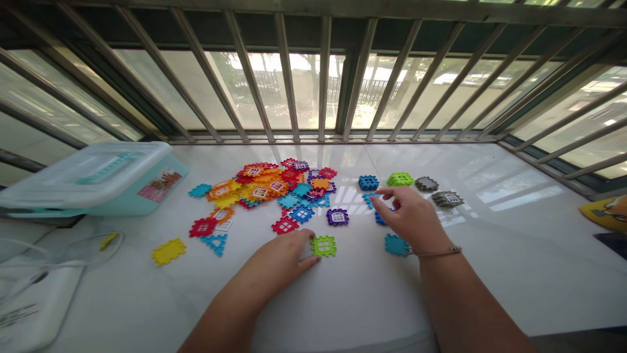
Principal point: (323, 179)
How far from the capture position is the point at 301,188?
0.434m

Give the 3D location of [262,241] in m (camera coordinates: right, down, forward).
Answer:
(-0.136, 0.183, 0.338)

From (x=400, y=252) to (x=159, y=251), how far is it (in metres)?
0.514

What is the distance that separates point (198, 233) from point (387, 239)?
433 millimetres

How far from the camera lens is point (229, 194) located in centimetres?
40.3

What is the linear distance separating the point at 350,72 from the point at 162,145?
1.926 ft

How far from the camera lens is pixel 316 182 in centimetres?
44.4

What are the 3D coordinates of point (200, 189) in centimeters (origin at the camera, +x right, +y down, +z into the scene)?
(-34.9, 3.8, 43.1)

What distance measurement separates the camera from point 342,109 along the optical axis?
0.558 meters

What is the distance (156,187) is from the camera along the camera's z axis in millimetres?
383

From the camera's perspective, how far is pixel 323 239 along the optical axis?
34.4 cm

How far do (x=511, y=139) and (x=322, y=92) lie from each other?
0.875 metres

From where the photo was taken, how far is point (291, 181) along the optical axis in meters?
0.452

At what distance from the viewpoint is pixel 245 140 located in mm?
591

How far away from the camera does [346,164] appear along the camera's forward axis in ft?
2.664

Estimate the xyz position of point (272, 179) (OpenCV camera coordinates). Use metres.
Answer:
(-0.142, 0.000, 0.427)
